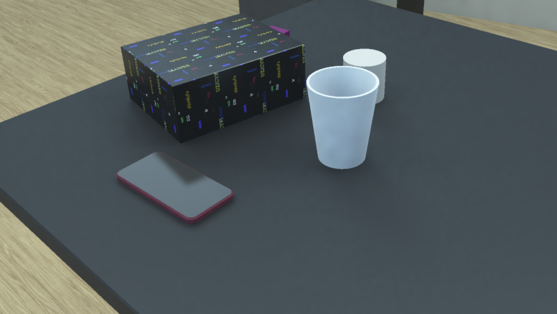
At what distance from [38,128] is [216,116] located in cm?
25.5

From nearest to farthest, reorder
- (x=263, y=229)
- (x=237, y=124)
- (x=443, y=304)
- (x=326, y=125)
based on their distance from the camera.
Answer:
(x=443, y=304) < (x=263, y=229) < (x=326, y=125) < (x=237, y=124)

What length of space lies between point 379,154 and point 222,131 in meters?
0.213

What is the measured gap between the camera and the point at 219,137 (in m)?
0.844

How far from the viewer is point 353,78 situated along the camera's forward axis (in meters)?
0.774

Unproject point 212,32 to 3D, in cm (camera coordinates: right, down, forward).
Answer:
(-9.6, -18.3, 93.5)

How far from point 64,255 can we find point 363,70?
1.307ft

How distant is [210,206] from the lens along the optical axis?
0.704m

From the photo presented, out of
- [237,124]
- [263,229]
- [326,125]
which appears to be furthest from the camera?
[237,124]

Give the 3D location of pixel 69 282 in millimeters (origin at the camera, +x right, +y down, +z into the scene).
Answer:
(-620, 372, 1894)

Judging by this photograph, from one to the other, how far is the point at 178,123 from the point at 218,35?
0.572 feet

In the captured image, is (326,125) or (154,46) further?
(154,46)

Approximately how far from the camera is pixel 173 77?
81.1cm

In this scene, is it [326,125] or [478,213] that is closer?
[478,213]

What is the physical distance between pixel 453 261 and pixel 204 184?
0.290m

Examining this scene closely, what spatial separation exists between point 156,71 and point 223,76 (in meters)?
0.087

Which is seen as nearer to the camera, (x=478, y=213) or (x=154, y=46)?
(x=478, y=213)

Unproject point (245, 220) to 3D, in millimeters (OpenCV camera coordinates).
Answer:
(-36, 69, 695)

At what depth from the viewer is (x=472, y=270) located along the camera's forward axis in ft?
2.017

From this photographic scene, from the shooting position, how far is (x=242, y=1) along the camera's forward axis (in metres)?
2.425

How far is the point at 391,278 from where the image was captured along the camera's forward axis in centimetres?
60.9

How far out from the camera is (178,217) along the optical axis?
69.9 centimetres

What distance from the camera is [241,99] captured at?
862 millimetres
